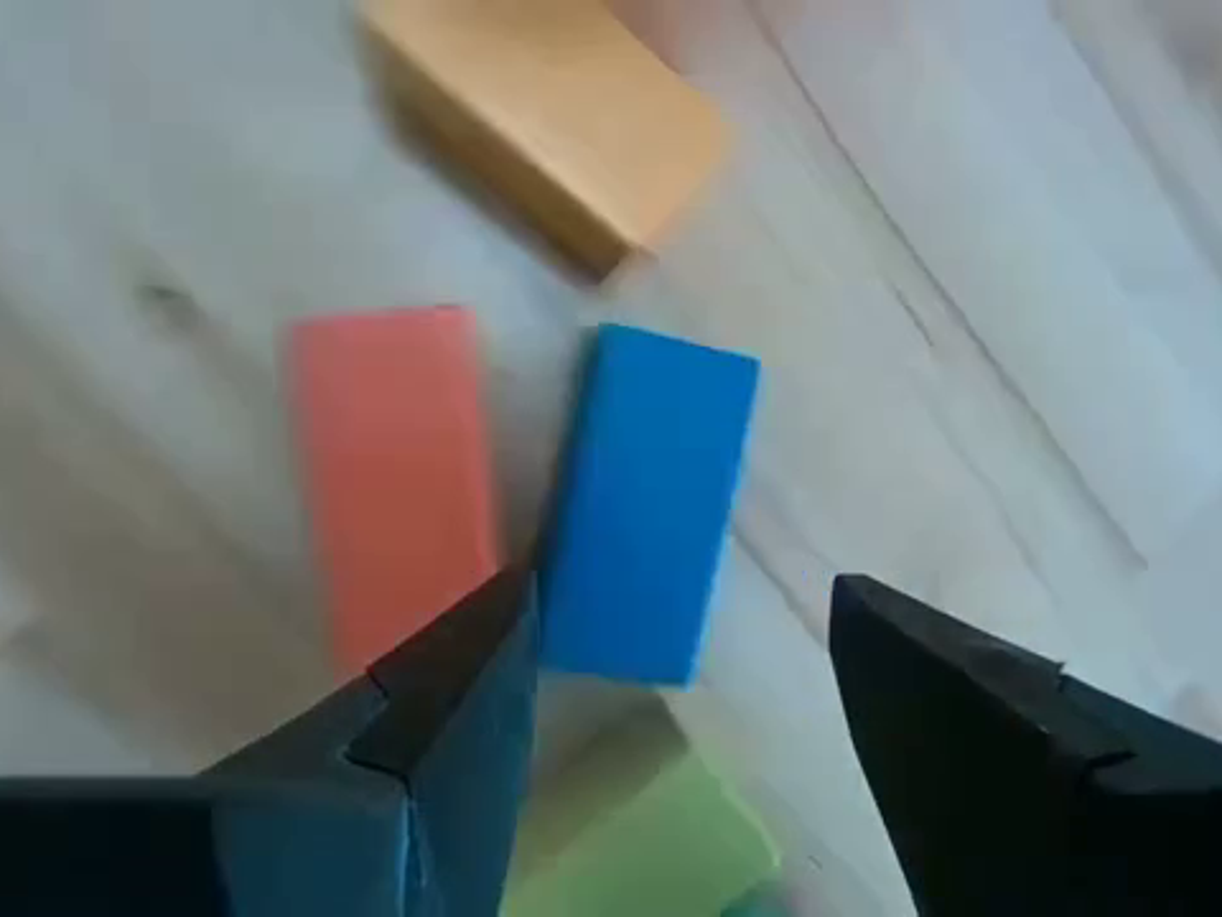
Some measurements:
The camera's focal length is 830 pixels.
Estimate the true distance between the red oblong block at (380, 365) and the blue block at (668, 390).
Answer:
about 50 mm
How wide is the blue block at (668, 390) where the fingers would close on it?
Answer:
about 30 mm
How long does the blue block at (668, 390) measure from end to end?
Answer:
about 60 mm
